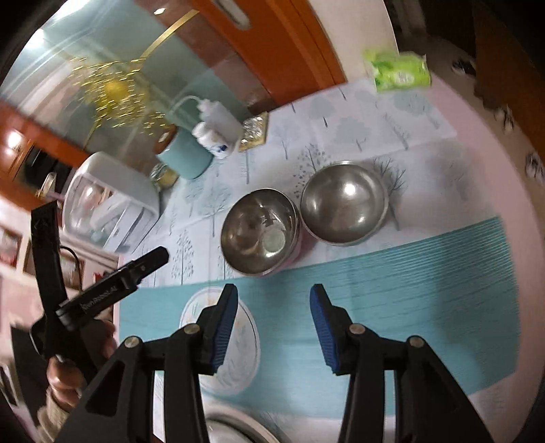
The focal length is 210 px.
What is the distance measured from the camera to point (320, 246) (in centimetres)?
28.6

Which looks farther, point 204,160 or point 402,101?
point 204,160

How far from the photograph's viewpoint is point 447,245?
0.194 metres

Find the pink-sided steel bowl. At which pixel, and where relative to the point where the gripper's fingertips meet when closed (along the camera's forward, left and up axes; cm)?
(260, 235), offset (17.3, 1.9, 3.5)

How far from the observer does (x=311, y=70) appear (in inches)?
13.80

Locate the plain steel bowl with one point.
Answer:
[344,204]

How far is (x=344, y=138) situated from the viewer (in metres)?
0.322

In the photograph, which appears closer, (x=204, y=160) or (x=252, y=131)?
(x=252, y=131)

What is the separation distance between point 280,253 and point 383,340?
20.1 centimetres

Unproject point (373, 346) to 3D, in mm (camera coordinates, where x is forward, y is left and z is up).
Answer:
(63, -38, -42)

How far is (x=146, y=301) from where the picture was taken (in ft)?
1.529

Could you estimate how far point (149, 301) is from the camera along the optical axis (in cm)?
45.9

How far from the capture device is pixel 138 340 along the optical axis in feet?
0.207

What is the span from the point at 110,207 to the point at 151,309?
0.310 m

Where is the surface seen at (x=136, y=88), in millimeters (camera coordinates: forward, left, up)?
(344, 348, 371)

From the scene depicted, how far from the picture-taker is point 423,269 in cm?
20.5

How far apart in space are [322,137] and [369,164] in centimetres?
11.1

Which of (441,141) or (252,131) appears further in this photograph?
(252,131)

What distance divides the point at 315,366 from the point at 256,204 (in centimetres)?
23.7
